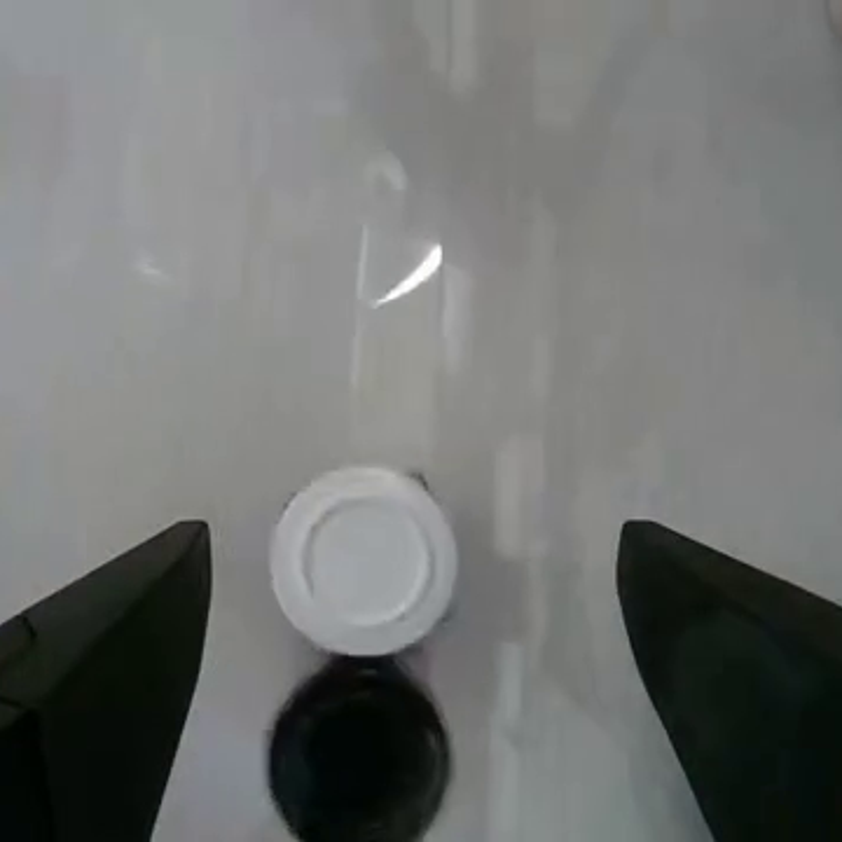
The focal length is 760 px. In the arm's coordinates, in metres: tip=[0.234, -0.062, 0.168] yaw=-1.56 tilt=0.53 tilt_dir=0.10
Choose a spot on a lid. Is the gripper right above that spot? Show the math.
Lid: at (361, 548)
Spot straight below the gripper: (414, 561)
Error right in the picture ≈ -0.013 m
Error up in the picture ≈ 0.002 m
Picture right, in the arm's axes = (cos(yaw), sin(yaw)) = (cos(-1.56), sin(-1.56)) = (0.011, -1.000)
Picture up, in the arm's axes = (-sin(yaw), cos(yaw)) = (1.000, 0.011)
Move = error right · picture right + error up · picture up = -0.013 · (0.011, -1.000) + 0.002 · (1.000, 0.011) = (0.002, 0.013) m
Goal = tip + move = (0.234, -0.062) + (0.002, 0.013) = (0.236, -0.049) m
Length of the move = √(0.002² + 0.013²) = 0.013 m
Lined up (within 0.02 m)? 0.013 < 0.02, so yes
